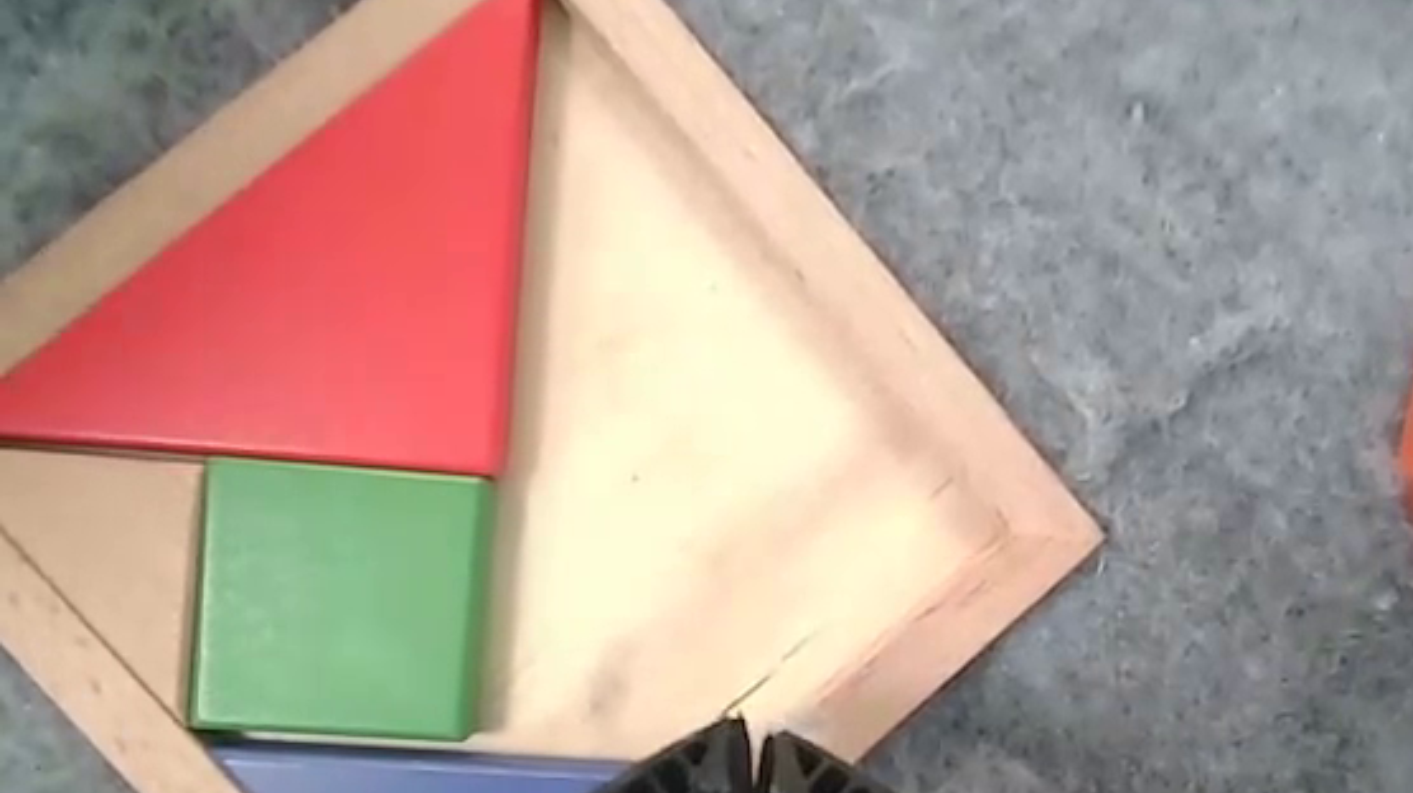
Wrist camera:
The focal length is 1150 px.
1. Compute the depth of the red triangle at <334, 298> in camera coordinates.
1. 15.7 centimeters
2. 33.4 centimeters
1. 15.7 centimeters
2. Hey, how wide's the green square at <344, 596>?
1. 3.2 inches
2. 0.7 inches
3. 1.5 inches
3. 1.5 inches
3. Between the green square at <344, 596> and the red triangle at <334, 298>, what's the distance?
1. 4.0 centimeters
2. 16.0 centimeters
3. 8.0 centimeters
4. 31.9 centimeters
1. 4.0 centimeters
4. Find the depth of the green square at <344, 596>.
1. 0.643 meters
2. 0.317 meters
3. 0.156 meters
3. 0.156 meters
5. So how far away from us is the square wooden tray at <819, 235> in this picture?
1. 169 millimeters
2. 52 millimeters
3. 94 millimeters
1. 169 millimeters
